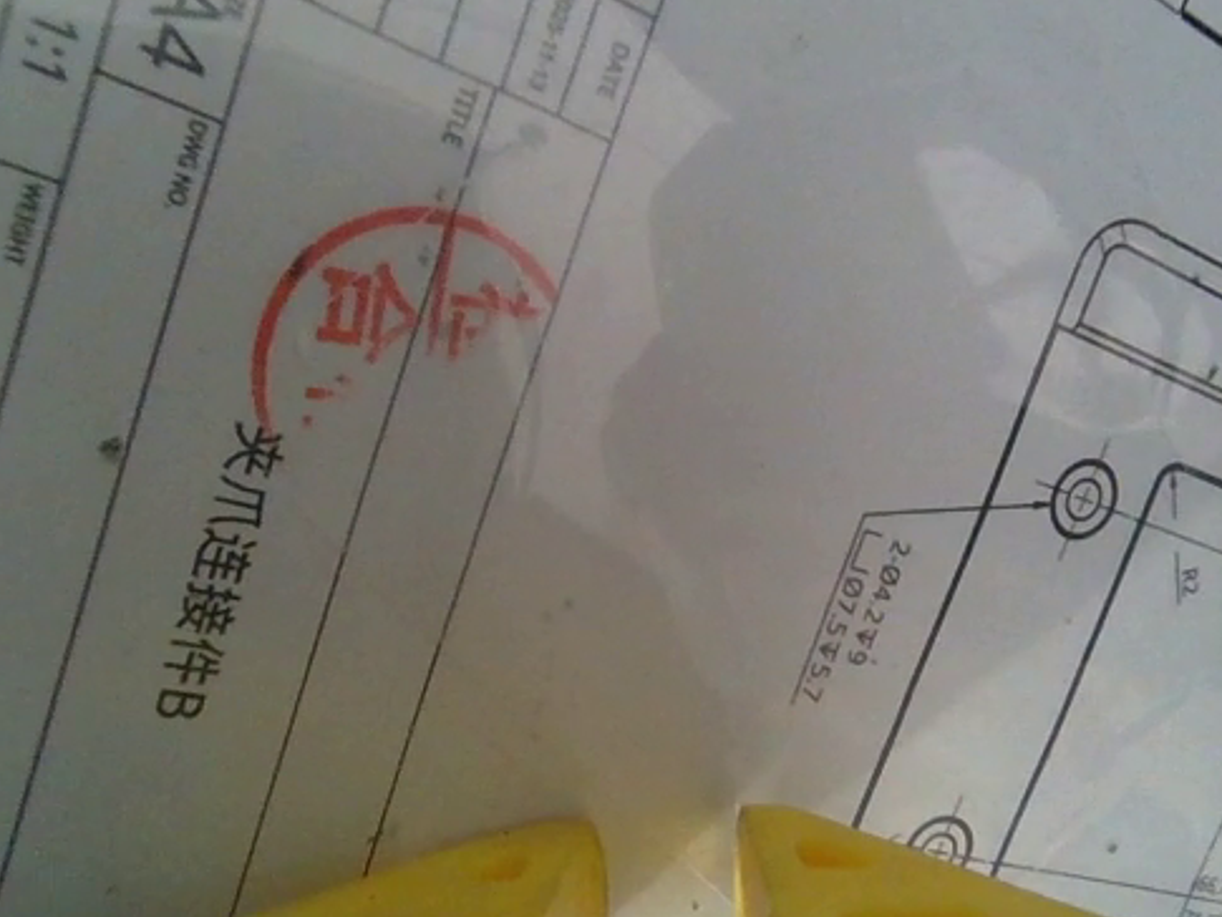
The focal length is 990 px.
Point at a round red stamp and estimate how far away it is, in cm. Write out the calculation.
Position in the image: (419, 280)
Edge pixels: (252, 356), (516, 242)
Size in pixels = √((516 - 252)² + (356 - 242)²) = 288 px
True size ≈ 1.9 cm
Distance = focal length × true size / size in pixels = 990 × 1.9 / 288 = 6.5 cm
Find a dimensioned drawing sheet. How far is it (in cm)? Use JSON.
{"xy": [469, 361], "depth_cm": 6.8}
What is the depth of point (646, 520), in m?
0.08
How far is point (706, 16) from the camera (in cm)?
7.0
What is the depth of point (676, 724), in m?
0.08
